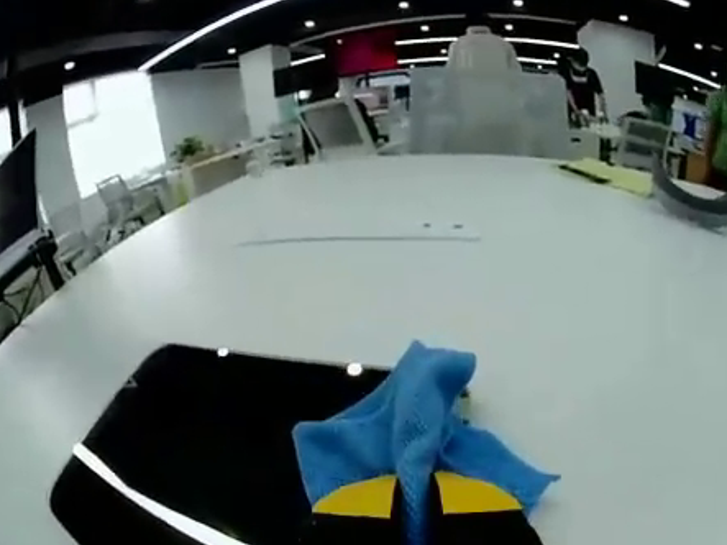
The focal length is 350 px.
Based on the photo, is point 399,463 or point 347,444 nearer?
point 399,463

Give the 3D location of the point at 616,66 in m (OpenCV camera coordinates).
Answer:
(3.383, -3.160, 3.292)

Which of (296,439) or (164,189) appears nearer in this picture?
(296,439)

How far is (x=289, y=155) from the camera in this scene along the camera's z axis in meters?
4.42

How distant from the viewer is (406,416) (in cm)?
11.5

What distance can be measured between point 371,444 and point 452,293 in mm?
151

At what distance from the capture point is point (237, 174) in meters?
3.80

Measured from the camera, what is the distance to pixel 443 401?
12.0 centimetres

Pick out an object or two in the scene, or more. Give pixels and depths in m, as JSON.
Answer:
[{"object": "blue cleaning cloth", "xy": [411, 430], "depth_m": 0.109}]

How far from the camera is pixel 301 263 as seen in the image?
338 mm

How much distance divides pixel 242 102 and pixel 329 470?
23.686ft

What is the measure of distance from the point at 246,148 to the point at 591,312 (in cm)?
390.4

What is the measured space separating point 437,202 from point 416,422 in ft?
1.27

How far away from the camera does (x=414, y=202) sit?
47.1 centimetres

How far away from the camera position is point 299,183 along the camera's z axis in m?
0.74

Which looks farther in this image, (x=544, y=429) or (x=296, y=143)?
(x=296, y=143)

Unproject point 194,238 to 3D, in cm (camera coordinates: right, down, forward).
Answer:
(-27.0, -6.1, 50.6)

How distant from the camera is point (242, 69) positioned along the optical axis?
5.33 meters
